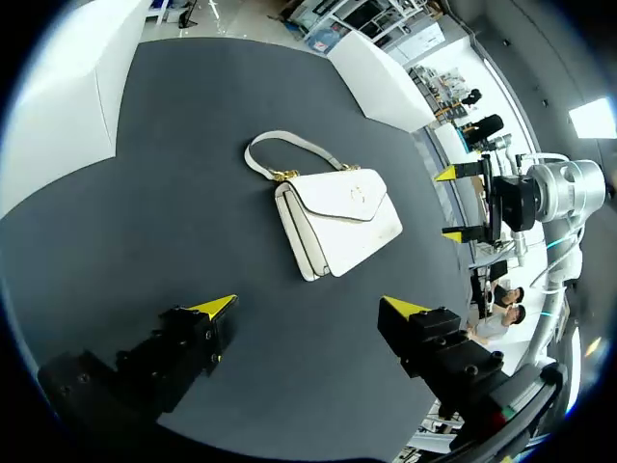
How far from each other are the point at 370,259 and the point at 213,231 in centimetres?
27.9

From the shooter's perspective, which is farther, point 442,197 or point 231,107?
point 442,197

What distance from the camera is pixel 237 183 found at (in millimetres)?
257

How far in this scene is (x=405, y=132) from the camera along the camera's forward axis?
0.711m

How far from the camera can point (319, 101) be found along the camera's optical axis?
0.416m

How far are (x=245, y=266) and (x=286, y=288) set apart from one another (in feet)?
0.209

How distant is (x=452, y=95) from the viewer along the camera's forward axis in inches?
128.72

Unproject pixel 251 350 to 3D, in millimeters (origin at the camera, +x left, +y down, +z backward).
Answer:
(70, 149, -213)

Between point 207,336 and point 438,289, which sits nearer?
point 207,336

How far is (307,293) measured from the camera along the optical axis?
278 millimetres

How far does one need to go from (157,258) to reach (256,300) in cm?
13.1

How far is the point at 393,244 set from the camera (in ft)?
1.415

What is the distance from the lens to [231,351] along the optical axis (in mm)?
200

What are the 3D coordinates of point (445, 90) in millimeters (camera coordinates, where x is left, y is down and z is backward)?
(-3462, -3516, -3329)

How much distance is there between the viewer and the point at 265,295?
0.802ft

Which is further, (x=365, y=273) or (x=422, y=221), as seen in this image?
(x=422, y=221)

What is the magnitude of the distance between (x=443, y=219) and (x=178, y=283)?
89.1cm

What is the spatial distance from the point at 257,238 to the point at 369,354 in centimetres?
29.0

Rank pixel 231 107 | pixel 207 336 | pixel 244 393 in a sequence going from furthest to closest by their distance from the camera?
pixel 231 107, pixel 244 393, pixel 207 336

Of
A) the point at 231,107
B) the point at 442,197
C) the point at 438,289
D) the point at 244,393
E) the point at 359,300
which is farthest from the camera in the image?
the point at 442,197

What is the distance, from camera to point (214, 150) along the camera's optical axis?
0.246 meters

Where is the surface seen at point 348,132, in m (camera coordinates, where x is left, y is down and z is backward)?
(-0.097, -0.233, -0.445)

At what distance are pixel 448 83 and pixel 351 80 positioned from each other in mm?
5376
